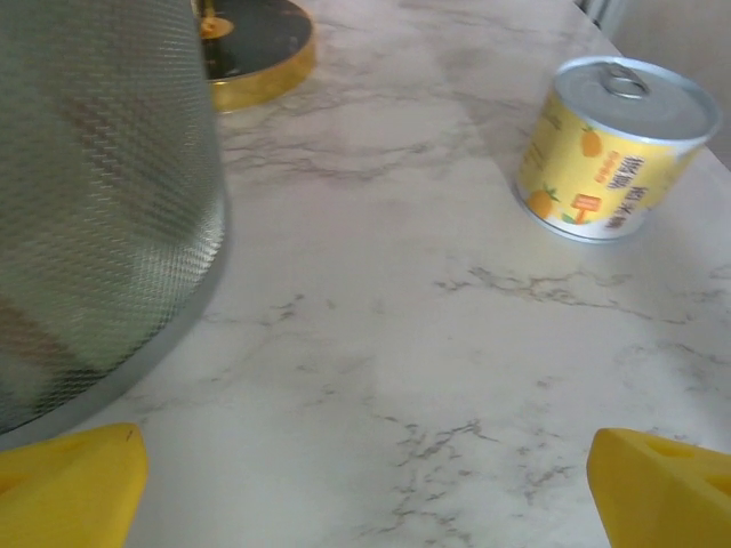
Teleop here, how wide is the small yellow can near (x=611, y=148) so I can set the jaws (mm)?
~68 mm.
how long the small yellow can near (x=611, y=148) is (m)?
~0.097 m.
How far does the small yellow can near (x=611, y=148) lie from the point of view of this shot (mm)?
~194 mm.
